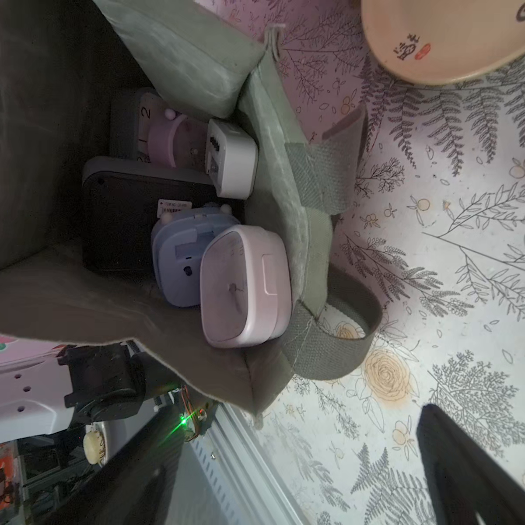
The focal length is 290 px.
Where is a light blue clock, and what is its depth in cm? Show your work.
Position in the image: (175, 255)
Edges: (162, 294), (208, 204)
Span in pixels = √((208 - 162)² + (294 - 204)²) = 101 px
Physical span ≈ 8.2 cm
Distance = focal length · physical span / span in pixels = 290 · 8.2 / 101 = 23.5 cm
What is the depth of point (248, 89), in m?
0.191
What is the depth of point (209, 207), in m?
0.268
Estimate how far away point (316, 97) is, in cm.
27.7
